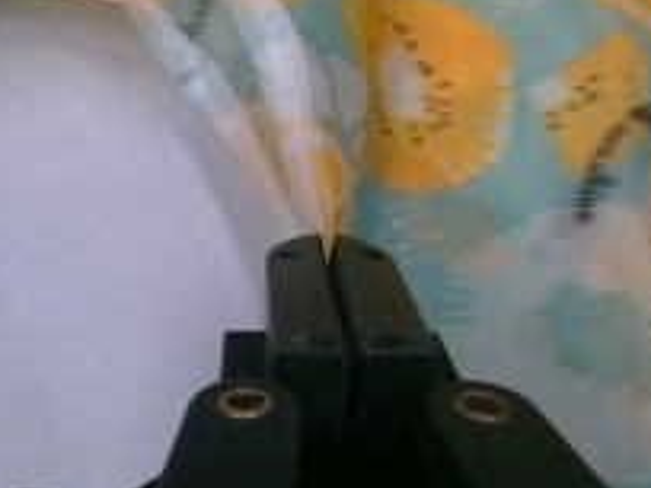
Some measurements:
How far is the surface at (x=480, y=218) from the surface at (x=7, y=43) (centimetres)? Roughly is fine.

10 cm

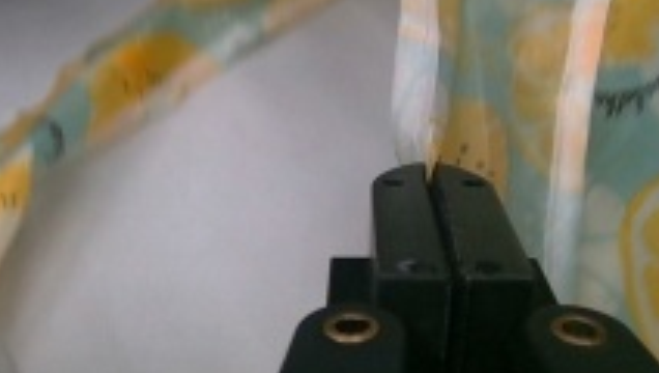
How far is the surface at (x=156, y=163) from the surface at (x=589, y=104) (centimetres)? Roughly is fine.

12 cm

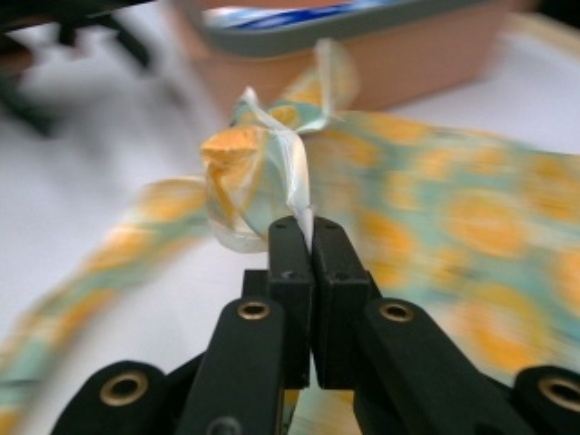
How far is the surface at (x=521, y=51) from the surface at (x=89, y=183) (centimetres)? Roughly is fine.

41 cm

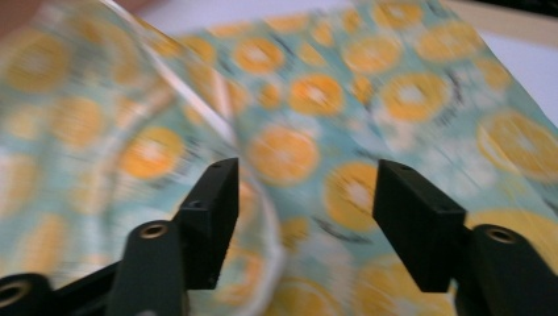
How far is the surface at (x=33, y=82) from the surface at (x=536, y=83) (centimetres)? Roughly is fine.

41 cm

